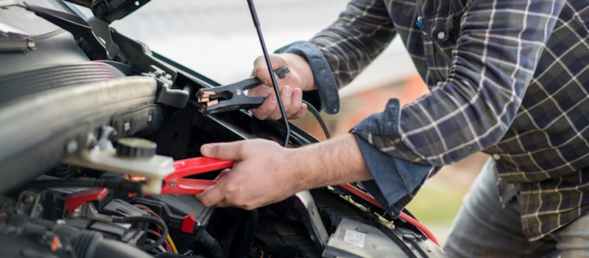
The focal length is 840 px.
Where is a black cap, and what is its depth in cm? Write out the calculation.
Position in the image: (135, 147)
Edges: (116, 146), (154, 149)
Size in the image = √((154 − 116)² + (149 − 146)²) = 38 px
Actual size ≈ 4.7 cm
Distance from the camera = focal length × actual size ÷ size in the image = 840 × 4.7 ÷ 38 = 103.9 cm
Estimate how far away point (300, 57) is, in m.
1.65
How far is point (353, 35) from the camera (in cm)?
179.2
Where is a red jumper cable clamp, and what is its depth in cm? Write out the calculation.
Position in the image: (192, 169)
Edges: (161, 189), (232, 161)
Size in the image = √((232 − 161)² + (189 − 161)²) = 76 px
Actual size ≈ 10.8 cm
Distance from the camera = focal length × actual size ÷ size in the image = 840 × 10.8 ÷ 76 = 119.4 cm
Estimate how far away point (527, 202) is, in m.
1.62
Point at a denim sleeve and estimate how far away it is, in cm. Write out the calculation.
Position in the image: (388, 166)
Edges: (376, 113), (401, 209)
Size in the image = √((401 − 376)² + (209 − 113)²) = 99 px
Actual size ≈ 14.5 cm
Distance from the camera = focal length × actual size ÷ size in the image = 840 × 14.5 ÷ 99 = 123.0 cm
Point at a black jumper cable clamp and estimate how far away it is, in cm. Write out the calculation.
Position in the image: (233, 95)
Edges: (201, 105), (289, 71)
Size in the image = √((289 − 201)² + (105 − 71)²) = 94 px
Actual size ≈ 16.1 cm
Distance from the camera = focal length × actual size ÷ size in the image = 840 × 16.1 ÷ 94 = 143.9 cm
